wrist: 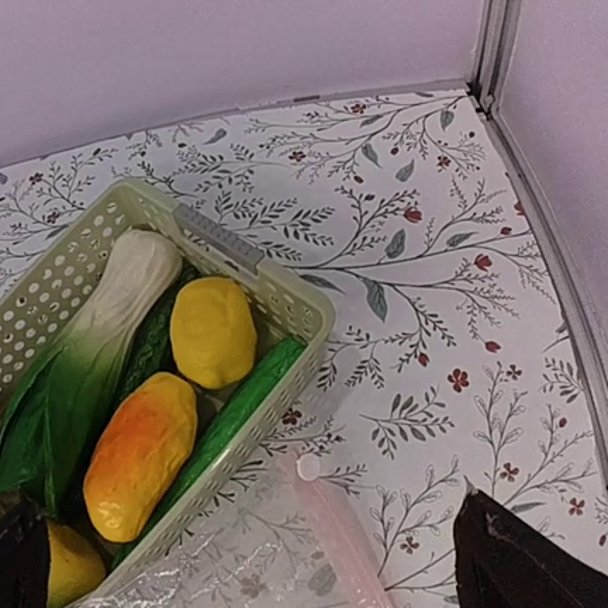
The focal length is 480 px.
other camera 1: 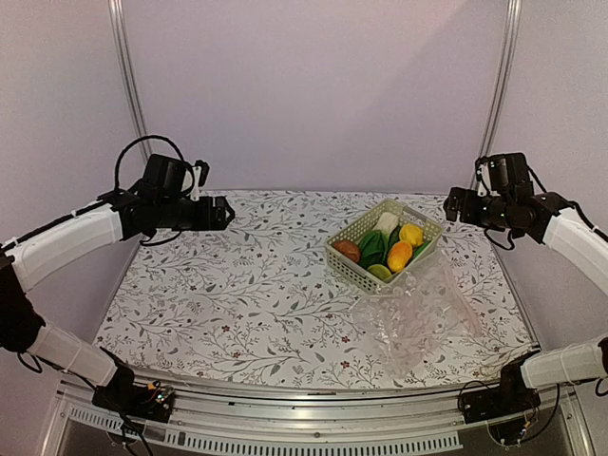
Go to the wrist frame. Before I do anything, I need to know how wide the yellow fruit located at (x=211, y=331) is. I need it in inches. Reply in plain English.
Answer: Somewhere near 2.2 in.
